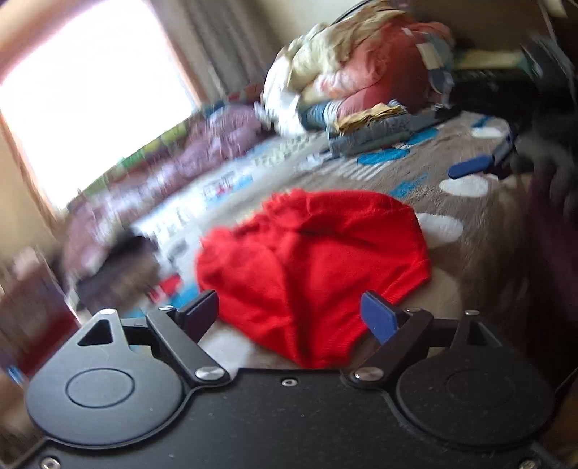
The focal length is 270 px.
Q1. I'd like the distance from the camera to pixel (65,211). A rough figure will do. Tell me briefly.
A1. Roughly 1.4 m.

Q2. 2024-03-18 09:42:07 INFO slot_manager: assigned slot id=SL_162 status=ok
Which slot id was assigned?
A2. The assigned slot id was SL_162.

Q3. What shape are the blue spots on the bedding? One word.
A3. Round

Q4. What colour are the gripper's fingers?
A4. Black

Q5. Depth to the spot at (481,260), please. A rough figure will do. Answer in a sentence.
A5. That's 0.2 m.

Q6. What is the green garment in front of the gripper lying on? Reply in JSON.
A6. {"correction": "The garment is red, not green", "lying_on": "a bed-like surface with spotted bedding"}

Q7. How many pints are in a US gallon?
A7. Eight pints

